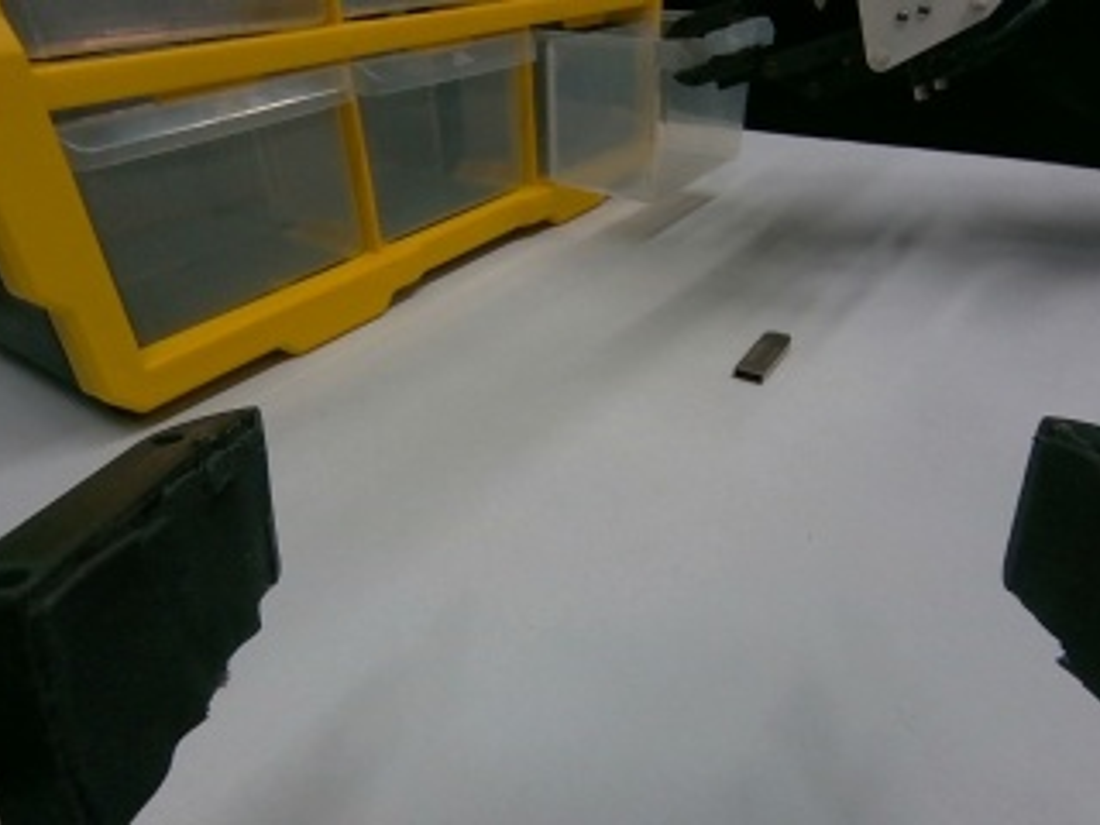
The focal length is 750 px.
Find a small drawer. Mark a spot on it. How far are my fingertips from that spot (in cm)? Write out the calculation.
Where the fingertips would meet: at (634, 462), depth ≈ 11.4 cm
Small drawer: at (207, 170), depth ≈ 27.0 cm
Forward = object depth − fingertip depth = 27.0 − 11.4 = 15.6 cm
Right of the fingertips ≈ -14.1 cm
Down from the fingertips ≈ -9.6 cm
Total distance = √(forward² + right² + down²) = √(15.6² + (-14.1)² + (-9.6)²) = 23.1 cm
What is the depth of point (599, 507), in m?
0.23
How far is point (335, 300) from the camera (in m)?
0.32
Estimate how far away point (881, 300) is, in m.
0.35
